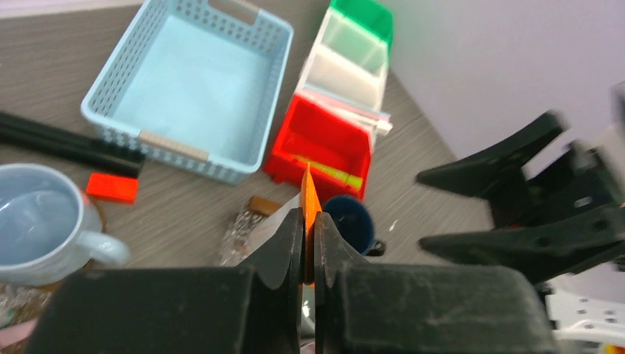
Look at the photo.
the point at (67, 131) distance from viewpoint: 14.8in.
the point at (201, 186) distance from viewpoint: 17.9in.
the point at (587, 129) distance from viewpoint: 22.7in.
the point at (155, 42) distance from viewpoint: 20.0in.
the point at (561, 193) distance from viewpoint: 9.3in.
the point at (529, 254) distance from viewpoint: 8.7in.
